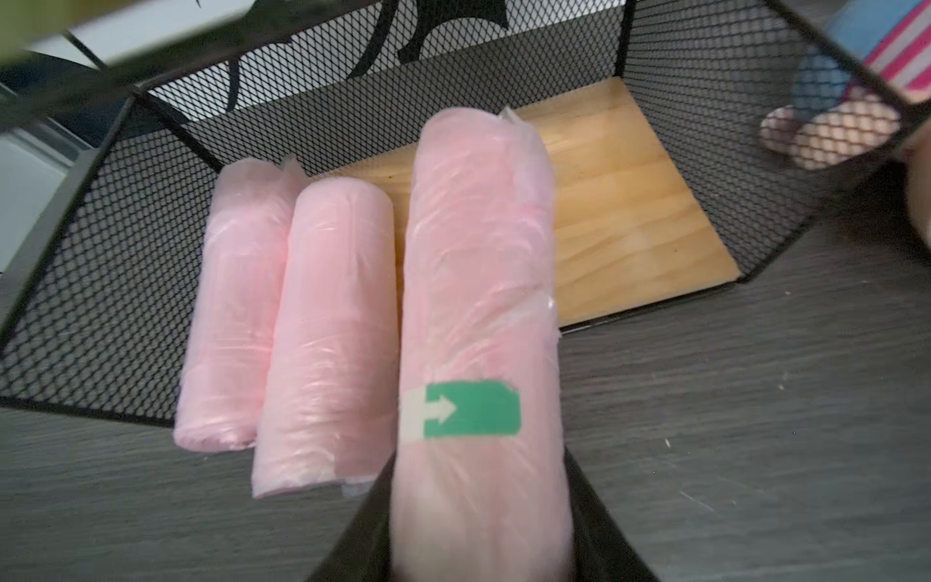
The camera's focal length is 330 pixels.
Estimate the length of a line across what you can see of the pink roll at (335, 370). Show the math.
Actual span ≈ 12.4 cm
Endpoints: (319, 483), (364, 182)
Apparent span = √((364 - 319)² + (483 - 182)²) = 304 px
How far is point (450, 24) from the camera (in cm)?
31.6
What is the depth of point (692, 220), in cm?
16.8
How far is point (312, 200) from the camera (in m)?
0.167
